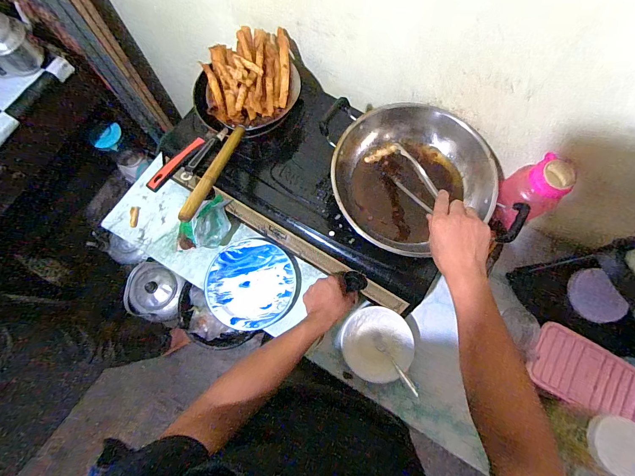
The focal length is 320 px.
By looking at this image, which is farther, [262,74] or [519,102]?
[262,74]

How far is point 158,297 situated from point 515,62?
4.584ft

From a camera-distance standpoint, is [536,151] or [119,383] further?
[119,383]

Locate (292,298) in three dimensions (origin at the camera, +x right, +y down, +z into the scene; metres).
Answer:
(-0.059, 0.143, 0.747)

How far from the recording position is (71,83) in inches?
42.26

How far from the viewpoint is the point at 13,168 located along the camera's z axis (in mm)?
1060

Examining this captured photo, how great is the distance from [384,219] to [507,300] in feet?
1.240

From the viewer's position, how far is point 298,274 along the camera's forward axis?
0.771 metres

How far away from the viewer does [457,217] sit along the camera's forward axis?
479 millimetres

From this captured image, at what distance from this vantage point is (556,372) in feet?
2.223

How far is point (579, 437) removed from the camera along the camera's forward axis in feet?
1.860

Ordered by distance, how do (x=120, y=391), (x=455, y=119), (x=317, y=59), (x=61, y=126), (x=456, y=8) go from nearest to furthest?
(x=456, y=8), (x=455, y=119), (x=317, y=59), (x=61, y=126), (x=120, y=391)

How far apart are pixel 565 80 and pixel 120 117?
1.497 metres

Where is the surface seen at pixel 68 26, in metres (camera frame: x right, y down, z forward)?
(-0.761, -0.647, 0.971)

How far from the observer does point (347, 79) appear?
0.745 metres

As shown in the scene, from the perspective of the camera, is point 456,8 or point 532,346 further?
point 532,346

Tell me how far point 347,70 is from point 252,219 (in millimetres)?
404

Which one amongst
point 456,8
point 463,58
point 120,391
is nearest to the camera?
point 456,8

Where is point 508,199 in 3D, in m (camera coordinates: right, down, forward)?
(0.411, -0.082, 0.684)

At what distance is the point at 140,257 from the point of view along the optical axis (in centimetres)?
144.1

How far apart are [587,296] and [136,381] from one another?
1512mm

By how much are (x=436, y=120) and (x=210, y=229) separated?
0.577 meters

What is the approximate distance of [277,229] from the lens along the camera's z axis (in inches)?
28.89
